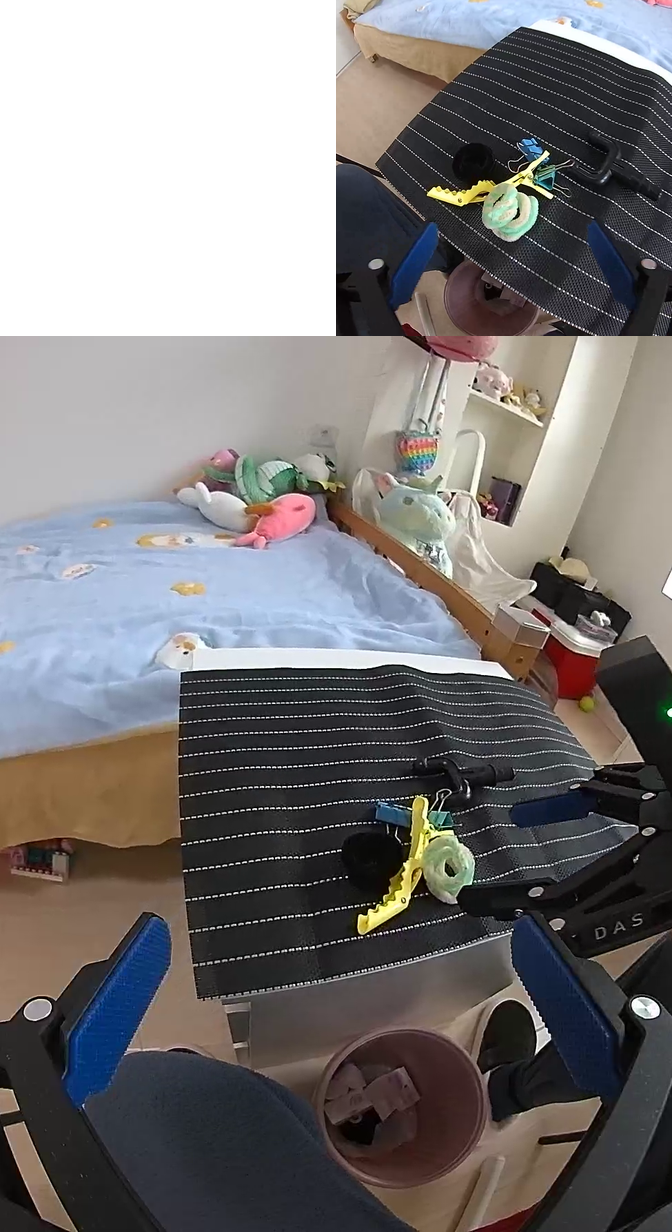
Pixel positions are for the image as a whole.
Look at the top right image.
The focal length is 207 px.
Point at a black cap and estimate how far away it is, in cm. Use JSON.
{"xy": [473, 161], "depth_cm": 16.8}
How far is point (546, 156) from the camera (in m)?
0.155
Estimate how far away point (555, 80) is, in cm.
21.9
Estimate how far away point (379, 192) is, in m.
0.233
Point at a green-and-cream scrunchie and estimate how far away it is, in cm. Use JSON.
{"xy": [509, 213], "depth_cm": 13.2}
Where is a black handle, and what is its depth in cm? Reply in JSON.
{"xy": [615, 168], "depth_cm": 15.3}
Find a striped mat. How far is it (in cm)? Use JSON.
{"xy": [595, 91], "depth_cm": 20.7}
